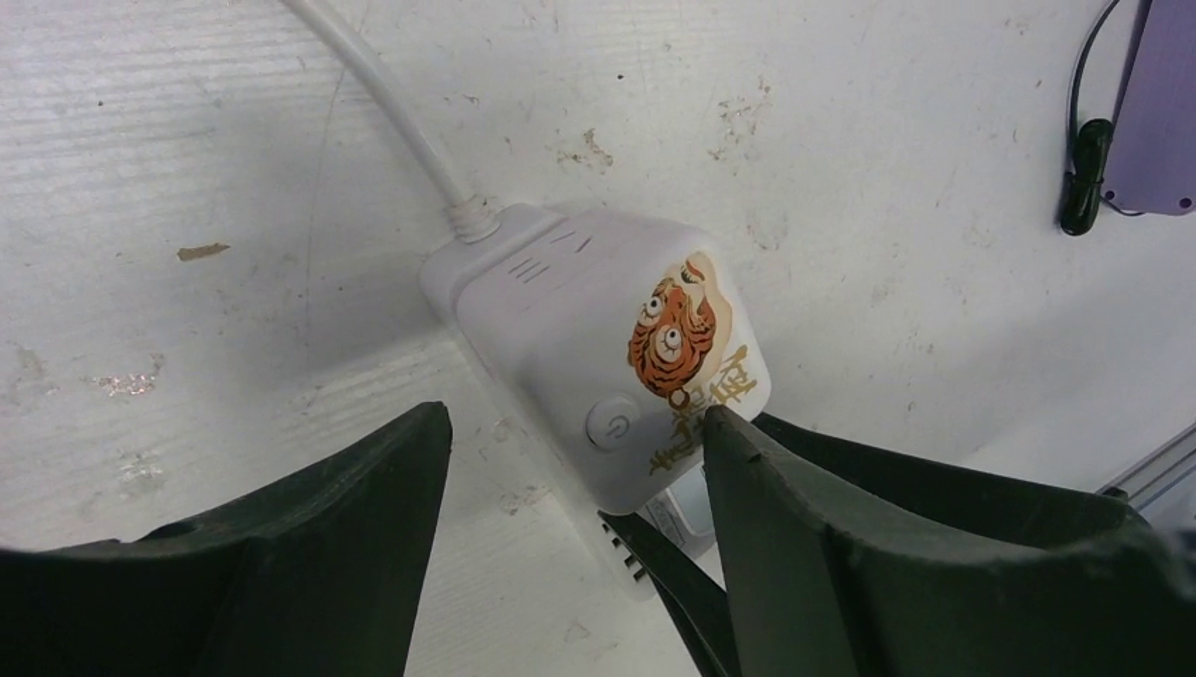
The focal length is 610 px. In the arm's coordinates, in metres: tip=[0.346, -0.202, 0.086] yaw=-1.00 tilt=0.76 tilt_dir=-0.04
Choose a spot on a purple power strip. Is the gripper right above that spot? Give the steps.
Purple power strip: at (1152, 155)
Spot straight below the gripper: (573, 415)
Offset right in the image ≈ 0.396 m
Offset up in the image ≈ 0.065 m
Image right, in the arm's axes = (cos(yaw), sin(yaw)) = (cos(-1.00), sin(-1.00)) = (0.540, -0.841)
Image up, in the arm's axes = (-sin(yaw), cos(yaw)) = (0.841, 0.540)
Move = offset right × image right + offset up × image up = 0.396 × (0.540, -0.841) + 0.065 × (0.841, 0.540) = (0.269, -0.298) m
New position = tip + move = (0.346, -0.202) + (0.269, -0.298) = (0.615, -0.500) m
Length of the move = √(0.269² + (-0.298)²) = 0.401 m
Lined up (within 0.02 m)? 0.401 ≥ 0.02, so no
